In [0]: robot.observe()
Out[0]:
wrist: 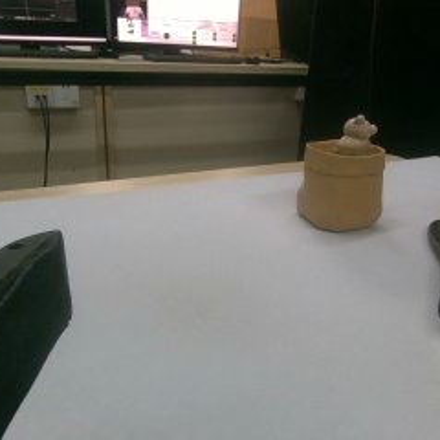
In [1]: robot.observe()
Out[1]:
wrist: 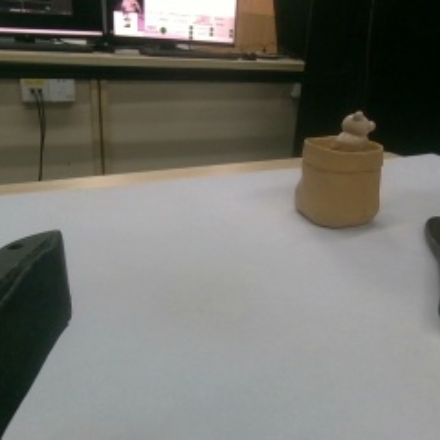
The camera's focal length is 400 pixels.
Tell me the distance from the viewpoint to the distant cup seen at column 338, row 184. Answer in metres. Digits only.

0.370

